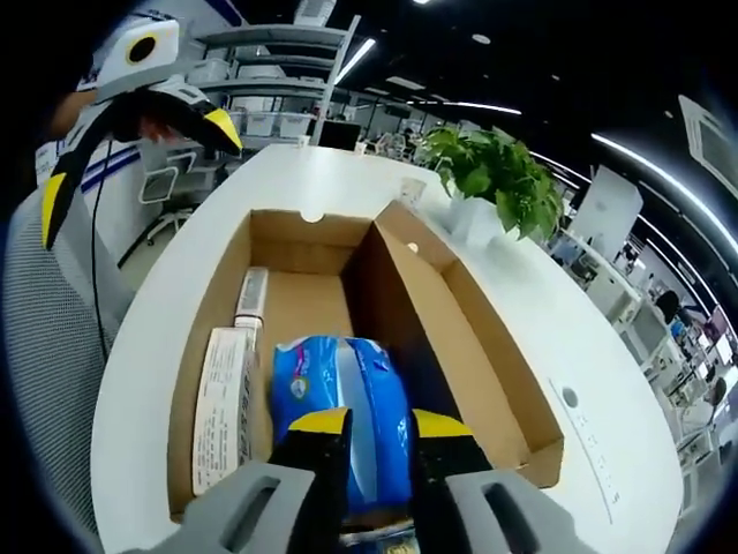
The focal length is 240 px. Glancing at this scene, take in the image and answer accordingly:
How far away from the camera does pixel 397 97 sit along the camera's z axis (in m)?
4.75

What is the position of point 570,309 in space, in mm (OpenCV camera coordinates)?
(511, 34, 511)

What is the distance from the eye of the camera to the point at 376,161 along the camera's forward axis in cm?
125.8

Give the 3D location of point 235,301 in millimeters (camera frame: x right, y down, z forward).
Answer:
(-141, 5, 208)

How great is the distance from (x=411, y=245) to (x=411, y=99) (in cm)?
678.9

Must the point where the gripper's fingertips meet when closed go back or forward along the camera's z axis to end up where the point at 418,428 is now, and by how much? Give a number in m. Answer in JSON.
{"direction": "back", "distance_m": 0.035}

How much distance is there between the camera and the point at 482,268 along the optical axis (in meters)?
0.50

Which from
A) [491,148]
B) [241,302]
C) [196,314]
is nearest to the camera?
[196,314]

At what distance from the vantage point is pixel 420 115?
5.07 m

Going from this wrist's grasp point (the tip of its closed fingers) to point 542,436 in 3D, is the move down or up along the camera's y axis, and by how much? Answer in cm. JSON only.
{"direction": "down", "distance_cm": 9.0}

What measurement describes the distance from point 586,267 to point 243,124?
193.42 inches

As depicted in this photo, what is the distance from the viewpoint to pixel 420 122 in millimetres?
5170

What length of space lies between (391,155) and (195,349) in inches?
242.43

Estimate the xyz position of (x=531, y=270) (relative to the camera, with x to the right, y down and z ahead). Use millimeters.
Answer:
(438, -77, 611)

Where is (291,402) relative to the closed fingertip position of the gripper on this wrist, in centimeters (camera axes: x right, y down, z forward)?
(-6.9, 1.3, 1.3)

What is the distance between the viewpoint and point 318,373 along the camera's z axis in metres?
0.15

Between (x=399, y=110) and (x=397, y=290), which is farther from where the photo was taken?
(x=399, y=110)

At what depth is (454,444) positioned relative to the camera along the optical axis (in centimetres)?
7.7

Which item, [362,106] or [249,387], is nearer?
[249,387]

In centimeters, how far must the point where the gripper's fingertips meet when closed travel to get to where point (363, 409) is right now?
2.9

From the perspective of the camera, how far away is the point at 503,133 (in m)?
0.38

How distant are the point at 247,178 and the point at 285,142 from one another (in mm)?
1514

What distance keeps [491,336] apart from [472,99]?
6265 millimetres

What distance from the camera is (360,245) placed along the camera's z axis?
30.8 centimetres

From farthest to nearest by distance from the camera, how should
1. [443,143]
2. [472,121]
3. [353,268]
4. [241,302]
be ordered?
[472,121]
[443,143]
[353,268]
[241,302]

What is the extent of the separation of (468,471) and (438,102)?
704.9cm

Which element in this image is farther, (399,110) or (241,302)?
(399,110)
